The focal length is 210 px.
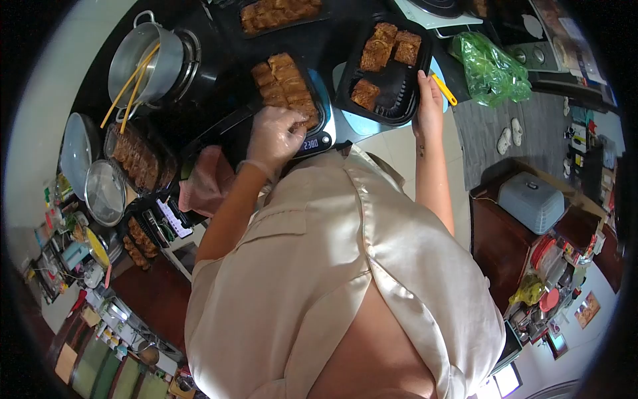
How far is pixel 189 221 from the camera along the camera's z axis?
54.4 cm

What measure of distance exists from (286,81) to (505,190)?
4.781 feet

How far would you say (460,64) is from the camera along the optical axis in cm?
36.1

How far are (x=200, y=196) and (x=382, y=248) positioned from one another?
464 mm

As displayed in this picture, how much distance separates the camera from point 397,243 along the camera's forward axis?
0.634 feet

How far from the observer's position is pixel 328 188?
0.235 meters

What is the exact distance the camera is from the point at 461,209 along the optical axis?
1.505 metres

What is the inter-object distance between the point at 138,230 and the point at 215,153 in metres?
0.551

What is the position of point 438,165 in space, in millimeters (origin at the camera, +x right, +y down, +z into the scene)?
(213, -68, 313)

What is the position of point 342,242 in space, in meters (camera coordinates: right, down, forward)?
(0.023, 0.037, 0.194)

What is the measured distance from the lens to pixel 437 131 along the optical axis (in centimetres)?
29.0

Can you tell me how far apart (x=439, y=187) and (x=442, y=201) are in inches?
1.06

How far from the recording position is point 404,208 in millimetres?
215

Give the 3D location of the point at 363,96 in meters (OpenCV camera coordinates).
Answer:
(0.073, -0.174, 0.294)

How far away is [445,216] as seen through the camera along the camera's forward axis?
329mm

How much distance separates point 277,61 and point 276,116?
5.82 inches

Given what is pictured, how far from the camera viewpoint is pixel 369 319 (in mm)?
156

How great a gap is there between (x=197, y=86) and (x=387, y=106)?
19.15 inches
